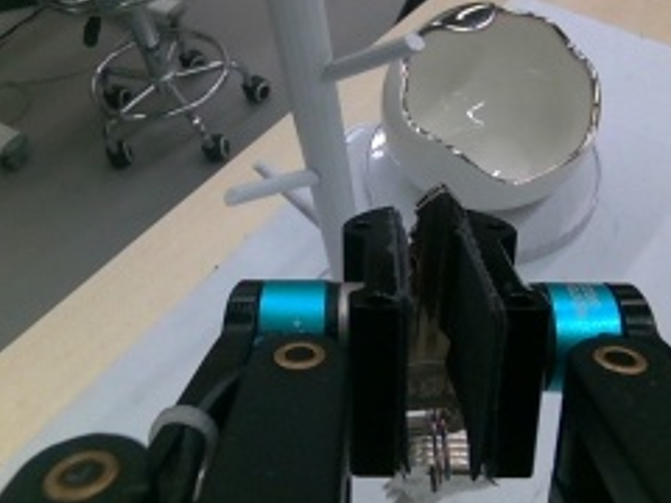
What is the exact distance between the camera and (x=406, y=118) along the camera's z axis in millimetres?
350

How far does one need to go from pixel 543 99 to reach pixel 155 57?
114.5 centimetres

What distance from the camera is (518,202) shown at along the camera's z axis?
369mm

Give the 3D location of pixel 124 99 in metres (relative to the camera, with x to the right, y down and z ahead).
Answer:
(-0.508, -0.369, 1.471)

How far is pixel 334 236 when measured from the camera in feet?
1.007

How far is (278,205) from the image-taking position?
45.5 cm

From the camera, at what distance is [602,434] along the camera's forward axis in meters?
0.062

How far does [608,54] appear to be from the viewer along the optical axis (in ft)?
1.667

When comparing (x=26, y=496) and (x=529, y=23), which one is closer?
(x=26, y=496)

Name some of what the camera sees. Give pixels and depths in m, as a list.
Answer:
- keys (426,434): 0.097 m
- white peg stand (306,65): 0.219 m

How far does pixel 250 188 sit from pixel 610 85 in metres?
0.378

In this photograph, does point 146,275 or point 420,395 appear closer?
point 420,395

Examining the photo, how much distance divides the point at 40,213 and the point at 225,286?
43.72 inches

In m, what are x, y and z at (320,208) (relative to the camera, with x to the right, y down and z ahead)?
(-0.007, -0.021, 0.291)

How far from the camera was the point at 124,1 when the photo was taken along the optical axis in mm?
1058

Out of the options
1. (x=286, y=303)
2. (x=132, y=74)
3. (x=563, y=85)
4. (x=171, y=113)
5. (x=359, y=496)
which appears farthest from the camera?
(x=132, y=74)

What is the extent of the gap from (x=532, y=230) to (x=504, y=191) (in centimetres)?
5.3

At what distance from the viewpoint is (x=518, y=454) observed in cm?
8.3
